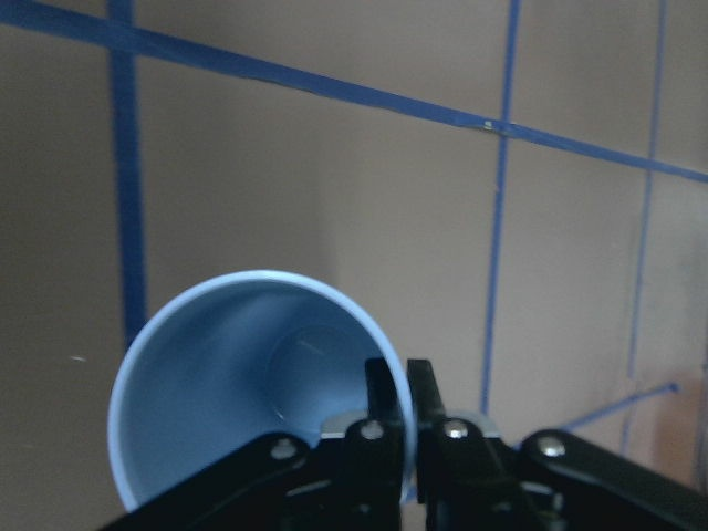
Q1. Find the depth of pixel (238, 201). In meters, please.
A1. Approximately 0.232 meters.

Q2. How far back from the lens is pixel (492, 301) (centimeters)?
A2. Approximately 34.9 centimeters.

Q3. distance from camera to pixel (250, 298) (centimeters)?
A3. Its depth is about 16.9 centimeters.

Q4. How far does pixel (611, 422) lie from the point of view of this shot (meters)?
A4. Pixel (611, 422) sits about 0.453 meters away.

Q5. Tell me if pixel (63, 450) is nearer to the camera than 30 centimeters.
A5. yes

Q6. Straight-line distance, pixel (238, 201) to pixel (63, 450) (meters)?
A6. The distance is about 0.123 meters.

